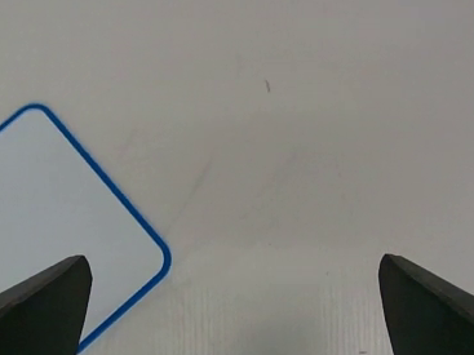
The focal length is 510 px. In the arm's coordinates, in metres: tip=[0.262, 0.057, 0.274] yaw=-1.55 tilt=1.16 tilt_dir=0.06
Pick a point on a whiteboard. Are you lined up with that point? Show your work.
Whiteboard: at (26, 200)
Spot straight below the gripper: (264, 321)
Gap right in the image ~ -0.213 m
Gap up in the image ~ 0.108 m
Image right, in the arm's axes = (cos(yaw), sin(yaw)) = (cos(-1.55), sin(-1.55)) = (0.021, -1.000)
Image up, in the arm's axes = (-sin(yaw), cos(yaw)) = (1.000, 0.021)
Move = gap right * image right + gap up * image up = -0.213 * (0.021, -1.000) + 0.108 * (1.000, 0.021) = (0.104, 0.215) m
Goal = tip + move = (0.262, 0.057) + (0.104, 0.215) = (0.366, 0.272) m
Length of the move = sqrt(0.104**2 + 0.215**2) = 0.239 m
Lined up (within 0.02 m)? 0.239 >= 0.02, so no
